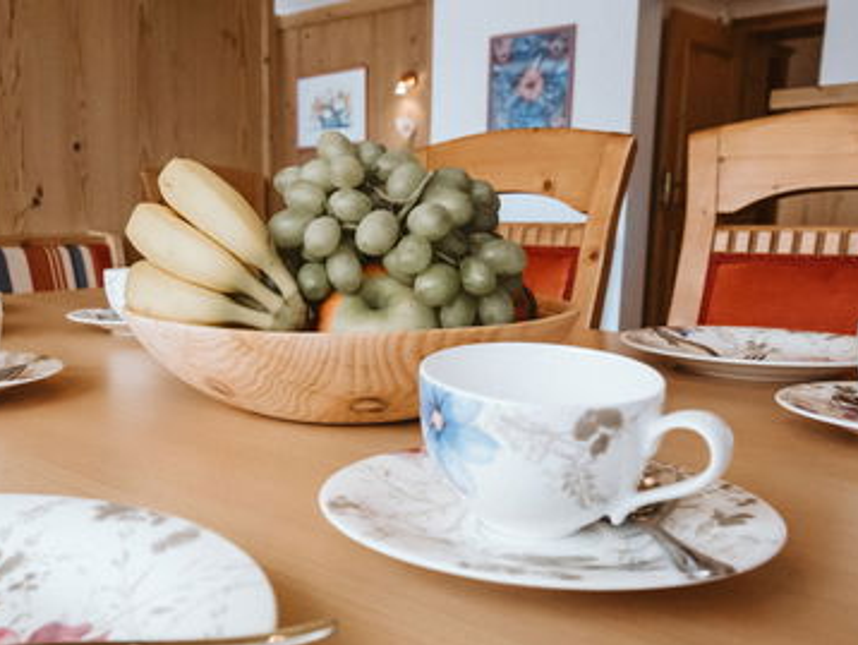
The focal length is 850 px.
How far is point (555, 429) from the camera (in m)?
0.35
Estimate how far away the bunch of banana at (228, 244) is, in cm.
59.1
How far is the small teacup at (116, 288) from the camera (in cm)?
92.5
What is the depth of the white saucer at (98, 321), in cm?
99.2
